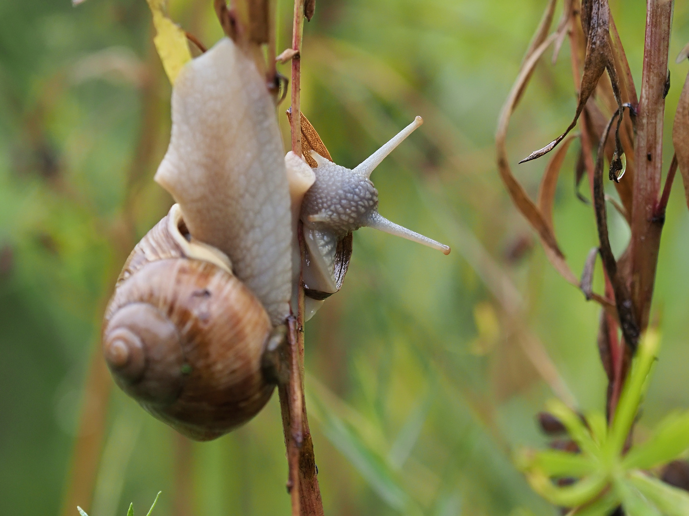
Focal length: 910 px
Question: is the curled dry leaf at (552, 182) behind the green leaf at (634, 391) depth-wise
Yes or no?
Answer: yes

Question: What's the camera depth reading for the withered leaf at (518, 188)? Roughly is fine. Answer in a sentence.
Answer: The camera is separated from the withered leaf at (518, 188) by 17 cm.

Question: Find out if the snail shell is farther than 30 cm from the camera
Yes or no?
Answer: no

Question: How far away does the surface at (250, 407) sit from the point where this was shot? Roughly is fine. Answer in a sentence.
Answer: Looking through the camera, the surface at (250, 407) is about 16 cm away.

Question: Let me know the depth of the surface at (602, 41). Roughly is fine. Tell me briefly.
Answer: The depth of the surface at (602, 41) is 14 cm.

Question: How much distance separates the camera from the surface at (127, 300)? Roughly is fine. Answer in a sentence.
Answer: From the lens, the surface at (127, 300) is about 16 cm away.

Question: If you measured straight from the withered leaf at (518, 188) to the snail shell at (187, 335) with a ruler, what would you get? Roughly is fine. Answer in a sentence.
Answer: The snail shell at (187, 335) lies at a distance from the withered leaf at (518, 188) of about 7 cm.

